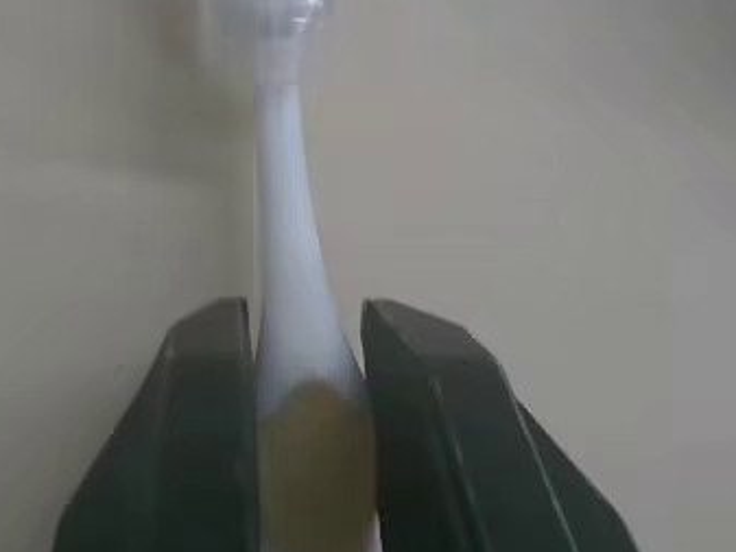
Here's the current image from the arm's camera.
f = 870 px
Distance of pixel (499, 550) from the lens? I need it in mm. 62 millimeters
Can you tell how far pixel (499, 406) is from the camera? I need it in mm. 73 millimeters
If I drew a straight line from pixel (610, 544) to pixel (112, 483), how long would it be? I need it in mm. 37 millimeters
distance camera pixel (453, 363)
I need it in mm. 77 millimeters
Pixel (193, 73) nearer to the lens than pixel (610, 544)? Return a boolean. False
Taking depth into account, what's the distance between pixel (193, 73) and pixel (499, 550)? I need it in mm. 83 millimeters
